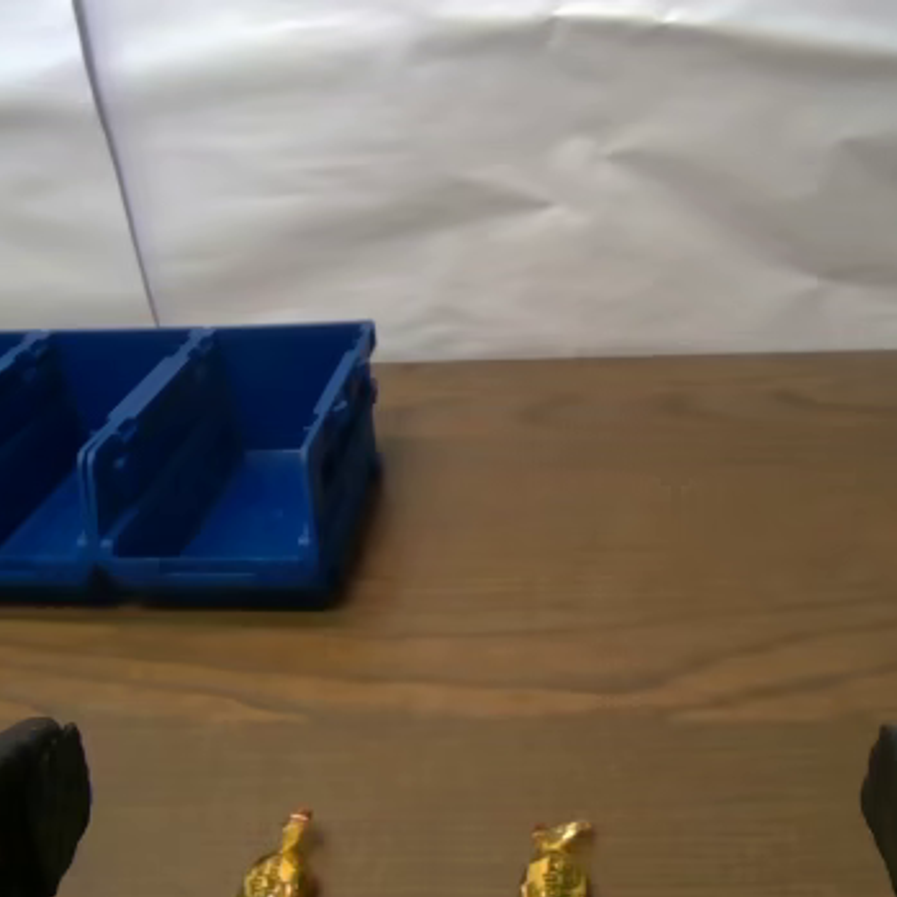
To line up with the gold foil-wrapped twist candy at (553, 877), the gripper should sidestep right.
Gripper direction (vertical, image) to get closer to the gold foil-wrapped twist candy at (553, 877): down.
